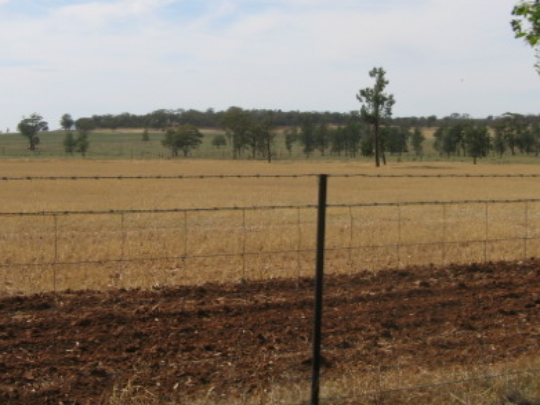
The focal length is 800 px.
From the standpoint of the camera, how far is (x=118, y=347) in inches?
342

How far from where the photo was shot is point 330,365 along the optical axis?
8218mm

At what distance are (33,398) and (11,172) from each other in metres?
67.7

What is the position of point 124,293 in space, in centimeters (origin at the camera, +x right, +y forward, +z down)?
(-212, 1173, 133)

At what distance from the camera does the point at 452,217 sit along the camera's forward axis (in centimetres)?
2850

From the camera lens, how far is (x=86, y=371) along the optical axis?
7.86 metres

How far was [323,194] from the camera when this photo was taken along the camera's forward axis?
623cm

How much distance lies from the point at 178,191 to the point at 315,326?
43.3m

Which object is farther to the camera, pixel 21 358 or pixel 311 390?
pixel 21 358

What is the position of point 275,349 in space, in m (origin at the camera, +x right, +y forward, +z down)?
(0.06, 8.80, 1.59)

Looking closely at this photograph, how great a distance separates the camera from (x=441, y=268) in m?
14.4

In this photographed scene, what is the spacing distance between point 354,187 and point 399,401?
5280 cm

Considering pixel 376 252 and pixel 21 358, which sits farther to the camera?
pixel 376 252

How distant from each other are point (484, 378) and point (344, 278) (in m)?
6.43

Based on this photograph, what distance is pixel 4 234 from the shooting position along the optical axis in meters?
22.6

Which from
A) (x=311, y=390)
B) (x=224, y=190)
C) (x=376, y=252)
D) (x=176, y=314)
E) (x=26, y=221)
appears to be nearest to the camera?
(x=311, y=390)

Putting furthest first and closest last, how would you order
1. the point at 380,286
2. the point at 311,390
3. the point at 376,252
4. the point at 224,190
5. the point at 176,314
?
the point at 224,190
the point at 376,252
the point at 380,286
the point at 176,314
the point at 311,390

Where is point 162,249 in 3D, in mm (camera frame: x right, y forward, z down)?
(-2589, 19230, 1123)

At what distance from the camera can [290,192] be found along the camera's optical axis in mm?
49751

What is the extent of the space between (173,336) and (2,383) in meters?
2.19

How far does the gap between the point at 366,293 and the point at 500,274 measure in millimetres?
3279

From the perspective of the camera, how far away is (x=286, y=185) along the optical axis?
206 ft

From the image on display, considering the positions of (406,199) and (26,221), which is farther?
(406,199)
